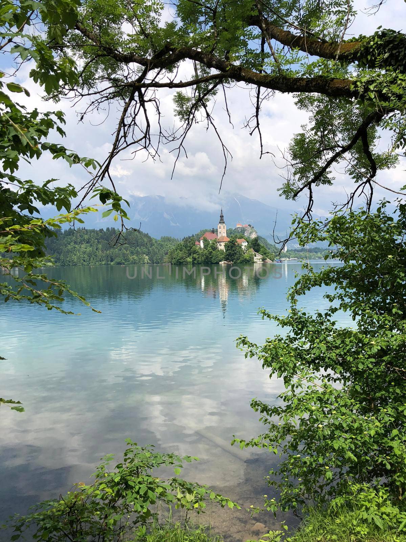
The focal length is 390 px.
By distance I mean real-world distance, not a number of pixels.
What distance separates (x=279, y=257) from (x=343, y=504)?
331 cm

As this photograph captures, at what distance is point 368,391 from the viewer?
400cm

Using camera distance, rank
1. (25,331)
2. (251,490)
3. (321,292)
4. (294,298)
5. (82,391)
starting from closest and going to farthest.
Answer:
(294,298) < (251,490) < (82,391) < (25,331) < (321,292)

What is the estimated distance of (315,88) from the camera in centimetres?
444

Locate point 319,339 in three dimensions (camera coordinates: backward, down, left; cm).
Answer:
(-422, 75, -127)

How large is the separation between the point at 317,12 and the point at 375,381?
19.1 feet

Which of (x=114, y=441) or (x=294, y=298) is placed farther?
(x=114, y=441)

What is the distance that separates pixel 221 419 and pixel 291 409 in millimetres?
5317

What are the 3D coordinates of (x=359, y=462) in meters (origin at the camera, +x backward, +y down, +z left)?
(-3.80, 1.88, -1.53)

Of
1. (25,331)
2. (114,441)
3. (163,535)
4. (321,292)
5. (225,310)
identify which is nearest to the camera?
(163,535)

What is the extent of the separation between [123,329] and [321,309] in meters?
11.2

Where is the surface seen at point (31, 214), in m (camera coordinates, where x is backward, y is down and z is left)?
(-2.97, -0.43, 1.31)

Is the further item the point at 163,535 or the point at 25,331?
the point at 25,331

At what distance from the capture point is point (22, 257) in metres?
2.16

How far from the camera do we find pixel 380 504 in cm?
346

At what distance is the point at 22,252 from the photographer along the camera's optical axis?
233cm

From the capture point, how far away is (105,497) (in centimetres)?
367

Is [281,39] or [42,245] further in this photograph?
[281,39]

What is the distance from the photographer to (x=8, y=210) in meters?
2.85

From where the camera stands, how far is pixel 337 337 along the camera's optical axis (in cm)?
417

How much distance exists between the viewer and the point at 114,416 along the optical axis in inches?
351

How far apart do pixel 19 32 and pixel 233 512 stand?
18.5 ft

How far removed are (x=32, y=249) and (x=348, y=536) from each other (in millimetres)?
3610
